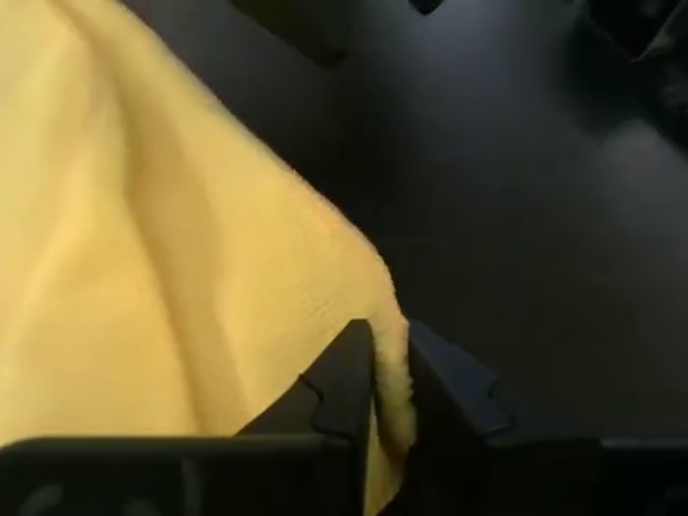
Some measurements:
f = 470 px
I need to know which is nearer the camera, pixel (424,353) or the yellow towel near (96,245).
Closer: pixel (424,353)
